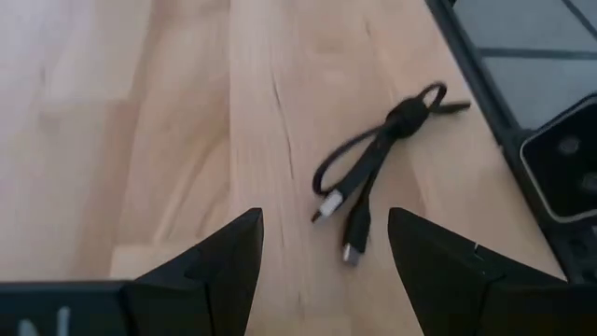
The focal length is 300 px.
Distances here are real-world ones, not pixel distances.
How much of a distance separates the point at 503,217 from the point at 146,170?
6.90 inches

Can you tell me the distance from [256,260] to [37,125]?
0.442 ft

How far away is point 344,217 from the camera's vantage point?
0.140 meters

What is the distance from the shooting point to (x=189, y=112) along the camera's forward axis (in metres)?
0.159

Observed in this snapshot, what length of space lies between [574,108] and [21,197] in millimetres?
243

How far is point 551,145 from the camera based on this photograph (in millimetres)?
138

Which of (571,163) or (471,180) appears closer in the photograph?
(571,163)

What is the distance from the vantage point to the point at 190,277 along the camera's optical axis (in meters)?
0.060

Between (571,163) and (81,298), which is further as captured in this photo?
(571,163)

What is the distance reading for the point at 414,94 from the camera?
18.5cm

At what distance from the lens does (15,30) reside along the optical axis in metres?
0.174

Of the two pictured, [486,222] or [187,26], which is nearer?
[486,222]

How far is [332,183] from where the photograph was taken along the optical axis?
0.485ft

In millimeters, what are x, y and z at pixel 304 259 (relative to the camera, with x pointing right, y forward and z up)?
(2, 129, -38)

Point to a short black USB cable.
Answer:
(373,159)

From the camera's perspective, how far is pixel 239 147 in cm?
15.3

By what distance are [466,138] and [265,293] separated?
13.8 cm

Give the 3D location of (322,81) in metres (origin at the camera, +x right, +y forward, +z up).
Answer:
(0.013, 0.181, 0.053)
